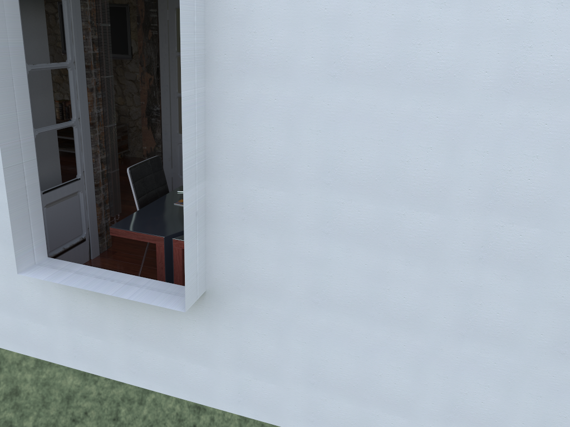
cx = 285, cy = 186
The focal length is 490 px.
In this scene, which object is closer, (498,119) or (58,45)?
(498,119)

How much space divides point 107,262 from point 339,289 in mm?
2565

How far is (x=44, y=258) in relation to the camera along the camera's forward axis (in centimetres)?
266

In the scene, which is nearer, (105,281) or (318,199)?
(318,199)

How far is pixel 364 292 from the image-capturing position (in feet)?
7.11

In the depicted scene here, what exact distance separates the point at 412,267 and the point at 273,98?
36.0 inches

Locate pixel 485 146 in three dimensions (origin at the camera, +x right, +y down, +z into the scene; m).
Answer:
(0.75, -0.15, 1.84)

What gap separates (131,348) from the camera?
269 centimetres

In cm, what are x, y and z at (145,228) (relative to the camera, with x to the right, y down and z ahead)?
(-90, 28, 316)

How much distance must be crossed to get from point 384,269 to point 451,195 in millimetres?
429

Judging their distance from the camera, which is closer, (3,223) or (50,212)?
(3,223)

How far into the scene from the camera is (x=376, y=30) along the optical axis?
6.05 ft

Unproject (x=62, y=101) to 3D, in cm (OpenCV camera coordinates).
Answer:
(-321, -122, 709)

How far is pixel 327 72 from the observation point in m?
1.94

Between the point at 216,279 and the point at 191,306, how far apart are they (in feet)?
0.74

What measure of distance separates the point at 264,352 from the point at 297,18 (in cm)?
156

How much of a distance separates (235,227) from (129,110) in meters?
5.33

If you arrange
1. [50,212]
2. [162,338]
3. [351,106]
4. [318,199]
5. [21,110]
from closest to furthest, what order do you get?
[351,106]
[318,199]
[21,110]
[162,338]
[50,212]

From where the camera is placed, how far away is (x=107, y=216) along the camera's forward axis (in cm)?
425

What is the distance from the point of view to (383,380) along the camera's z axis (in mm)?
2264

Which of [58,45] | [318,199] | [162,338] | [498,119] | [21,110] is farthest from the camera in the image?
[58,45]

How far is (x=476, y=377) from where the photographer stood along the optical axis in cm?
212

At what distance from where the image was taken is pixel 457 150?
1878 millimetres
